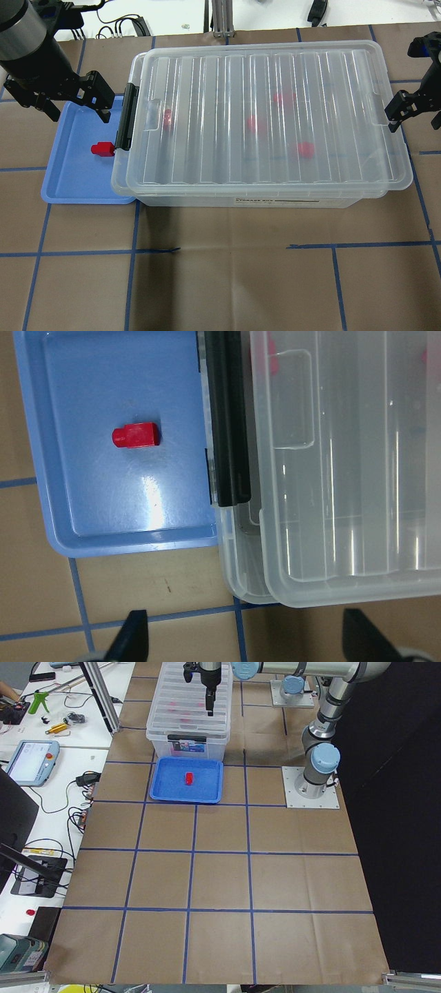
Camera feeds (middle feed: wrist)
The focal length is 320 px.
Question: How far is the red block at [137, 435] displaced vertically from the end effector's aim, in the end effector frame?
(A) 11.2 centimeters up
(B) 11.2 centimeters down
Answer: A

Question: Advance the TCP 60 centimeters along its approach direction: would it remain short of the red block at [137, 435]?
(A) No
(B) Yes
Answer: A

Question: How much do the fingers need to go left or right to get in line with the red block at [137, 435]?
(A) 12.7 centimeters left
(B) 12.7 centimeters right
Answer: A

